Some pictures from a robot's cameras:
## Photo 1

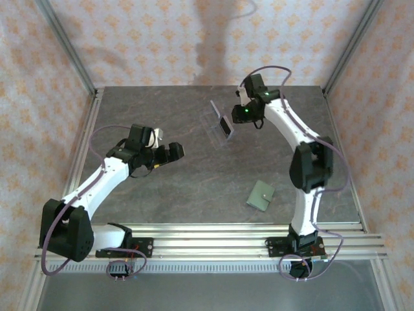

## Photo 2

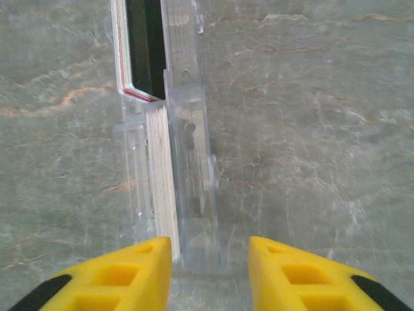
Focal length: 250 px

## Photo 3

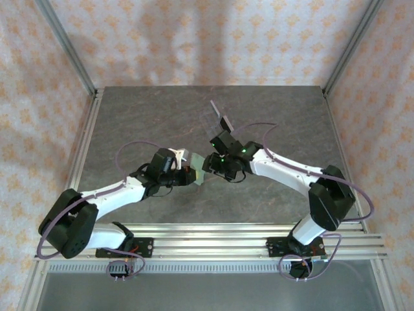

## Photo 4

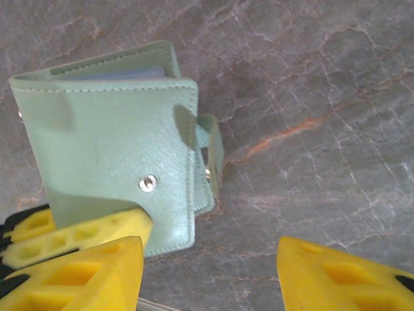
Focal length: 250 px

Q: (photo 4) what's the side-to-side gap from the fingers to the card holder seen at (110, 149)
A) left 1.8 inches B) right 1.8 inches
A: A)
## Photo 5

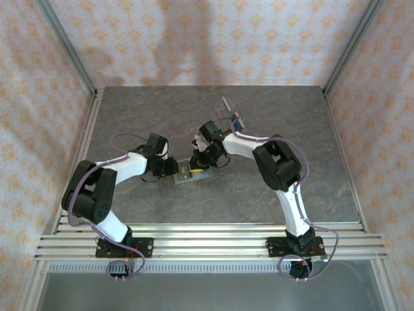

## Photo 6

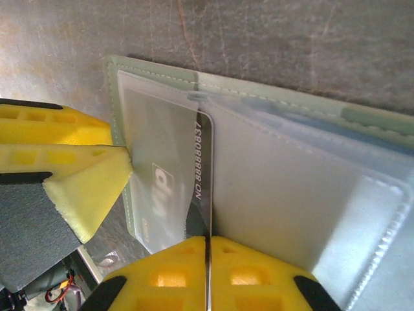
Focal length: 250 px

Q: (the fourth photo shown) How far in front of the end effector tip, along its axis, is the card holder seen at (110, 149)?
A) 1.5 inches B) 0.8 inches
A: A)
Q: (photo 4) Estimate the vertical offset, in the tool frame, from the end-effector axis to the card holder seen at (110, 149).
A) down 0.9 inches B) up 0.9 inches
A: B)
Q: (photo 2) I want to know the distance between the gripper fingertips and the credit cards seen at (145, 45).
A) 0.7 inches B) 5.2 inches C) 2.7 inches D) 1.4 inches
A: B)
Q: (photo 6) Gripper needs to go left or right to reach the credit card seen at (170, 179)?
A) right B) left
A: B)
